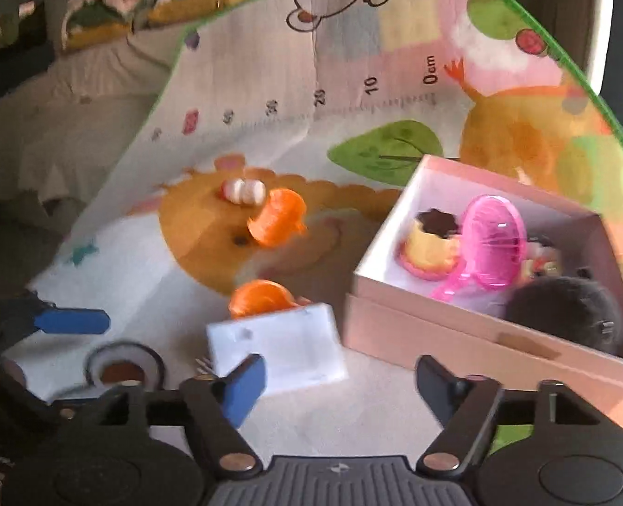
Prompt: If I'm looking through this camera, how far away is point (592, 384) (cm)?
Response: Approximately 14.4 centimeters.

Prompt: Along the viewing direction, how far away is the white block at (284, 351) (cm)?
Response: Approximately 20.1 centimeters.

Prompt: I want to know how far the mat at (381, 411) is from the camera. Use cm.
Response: Approximately 19.4 centimeters.

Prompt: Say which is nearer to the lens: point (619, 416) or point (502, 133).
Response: Point (619, 416).

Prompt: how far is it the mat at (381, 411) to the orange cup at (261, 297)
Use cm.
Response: Approximately 11.0 centimeters.

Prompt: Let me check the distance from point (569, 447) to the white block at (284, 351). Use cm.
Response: Approximately 17.1 centimeters.

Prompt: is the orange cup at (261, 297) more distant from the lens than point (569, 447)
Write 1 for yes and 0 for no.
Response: 1

